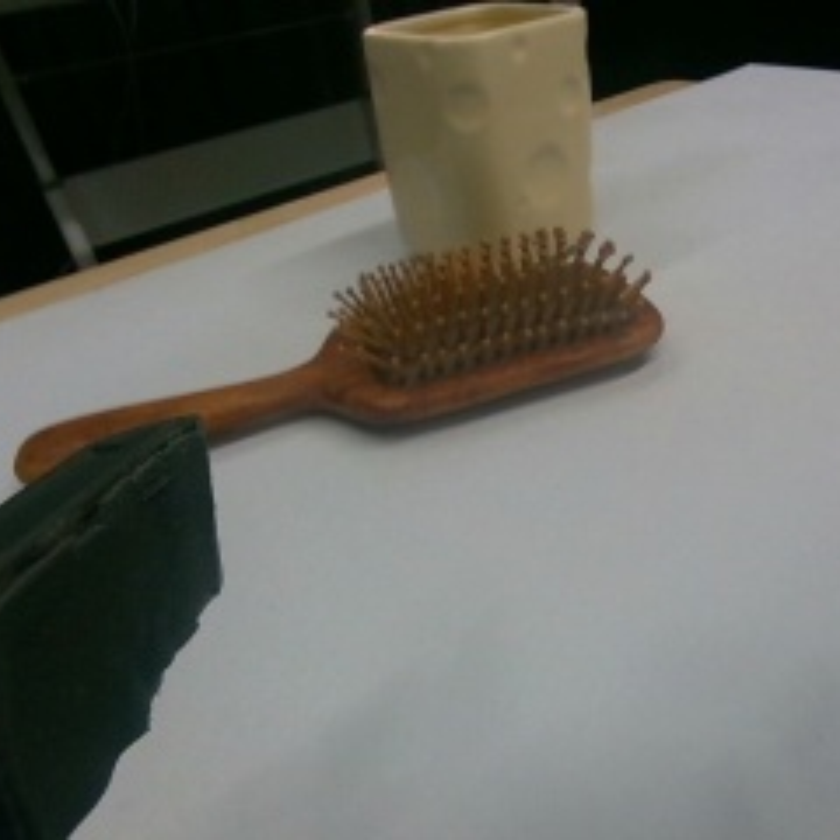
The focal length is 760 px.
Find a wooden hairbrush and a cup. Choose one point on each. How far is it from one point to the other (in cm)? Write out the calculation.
Wooden hairbrush: pixel (477, 323), depth ~ 28.1 cm
Cup: pixel (477, 71), depth ~ 31.2 cm
Difference in the image plane ~ 10.8 cm
Depth difference = 31.2 - 28.1 = 3.1 cm
Total distance = sqrt(difference in the image plane**2 + depth difference**2) = sqrt(10.8**2 + 3.1**2) = 11.2 cm
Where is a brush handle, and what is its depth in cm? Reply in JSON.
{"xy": [236, 407], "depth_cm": 27.8}
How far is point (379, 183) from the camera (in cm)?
58.3
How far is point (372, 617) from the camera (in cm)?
20.9
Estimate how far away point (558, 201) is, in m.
0.365
